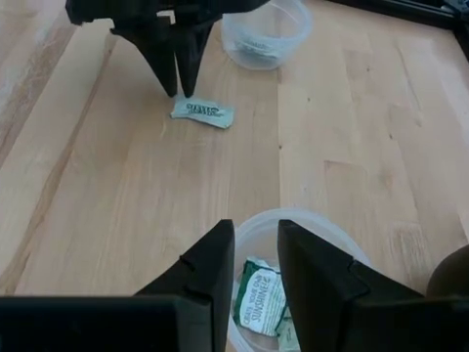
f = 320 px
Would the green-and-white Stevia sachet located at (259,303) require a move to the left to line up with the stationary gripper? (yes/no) yes
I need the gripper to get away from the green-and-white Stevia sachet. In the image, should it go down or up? up
